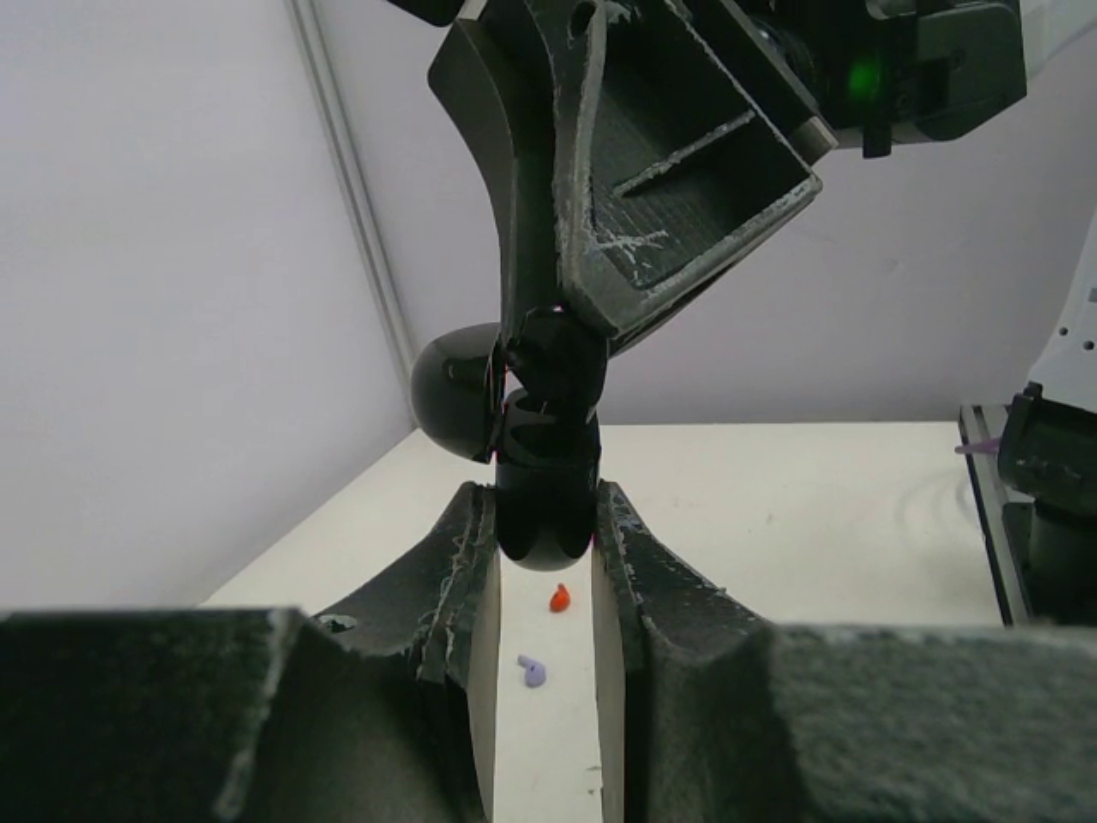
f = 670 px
Q1. Compute the real length of the round black dome. Give it in millimeters. Digits only.
A1. 24

Q2. the round black dome how wide
Give it in millimeters. Digits only.
A2. 15

Q3. Identify the one closer to the camera: the charging case or the lavender earbud located at (533,671).
A3. charging case

Q4. So how far away from us is the red earbud located at (561,597) in this picture? Give it in millimeters. Digits only.
A4. 561

Q5. In the actual world, the charging case located at (545,489) is how far from the red earbud located at (561,597)? Give it in millimeters. Digits only.
A5. 459

Q6. Estimate depth: the round black dome. Give it in millimeters. Digits only.
A6. 123

